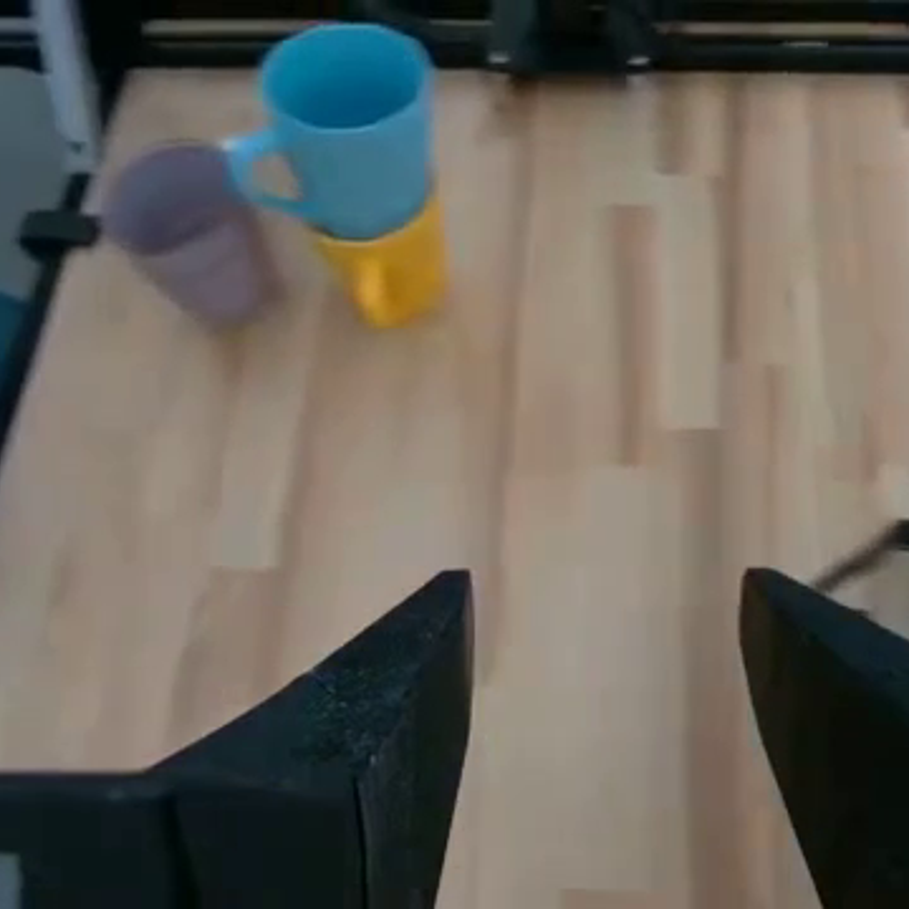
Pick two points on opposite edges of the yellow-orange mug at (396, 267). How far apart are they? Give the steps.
Physical size: about 7.2 cm
Edges: (341, 286), (446, 251)
Apparent size = sqrt((446 - 341)^2 + (286 - 251)^2) = 111 px
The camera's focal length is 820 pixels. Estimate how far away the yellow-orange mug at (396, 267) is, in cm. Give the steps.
Depth = focal length * physical size / apparent size = 820 * 7.2 / 111 = 53.2 cm
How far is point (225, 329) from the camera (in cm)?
56.8
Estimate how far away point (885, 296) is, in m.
0.557
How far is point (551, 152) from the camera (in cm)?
61.5
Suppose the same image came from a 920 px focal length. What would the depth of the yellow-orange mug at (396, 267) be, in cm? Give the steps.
Depth = focal length * physical size / apparent size = 920 * 7.2 / 111 = 59.7 cm
